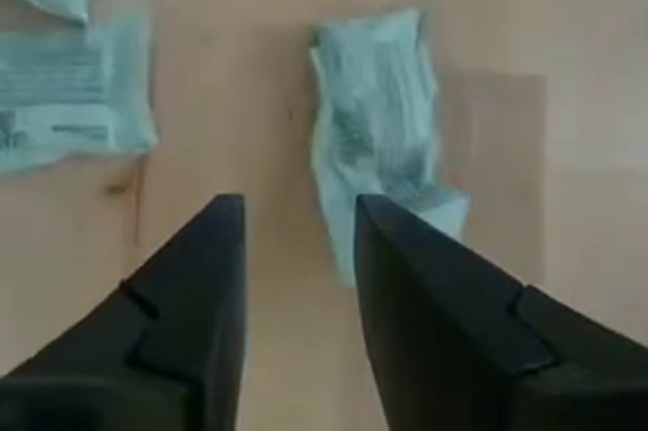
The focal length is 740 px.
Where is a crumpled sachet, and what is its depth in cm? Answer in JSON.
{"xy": [378, 136], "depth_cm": 15.3}
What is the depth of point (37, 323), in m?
0.142
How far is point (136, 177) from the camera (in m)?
0.148
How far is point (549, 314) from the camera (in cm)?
6.9
